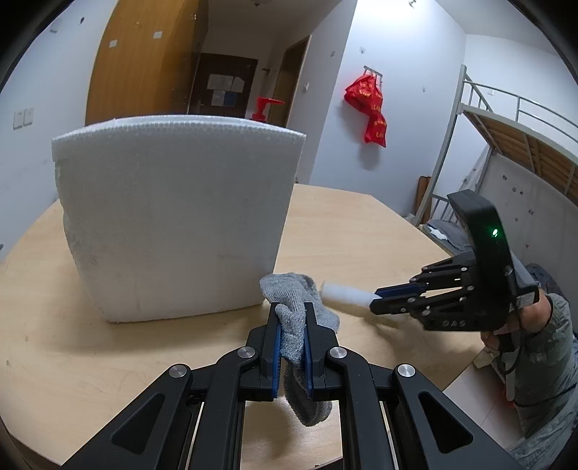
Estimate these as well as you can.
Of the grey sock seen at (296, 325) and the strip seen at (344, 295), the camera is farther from the strip.
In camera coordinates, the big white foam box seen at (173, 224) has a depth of 13.0 centimetres.
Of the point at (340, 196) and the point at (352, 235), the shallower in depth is the point at (352, 235).
